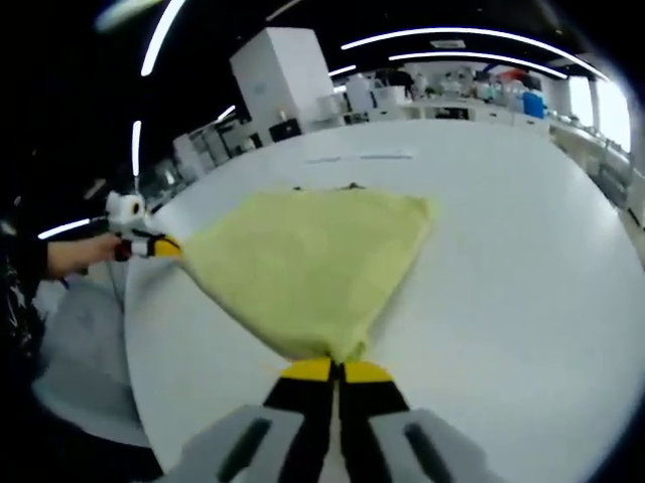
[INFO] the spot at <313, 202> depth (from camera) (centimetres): 27.5
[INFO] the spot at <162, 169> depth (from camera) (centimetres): 388.1
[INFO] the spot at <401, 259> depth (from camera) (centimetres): 16.0
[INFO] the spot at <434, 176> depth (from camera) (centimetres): 27.6
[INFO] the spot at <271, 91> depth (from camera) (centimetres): 215.5
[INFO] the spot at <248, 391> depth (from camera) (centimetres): 11.9
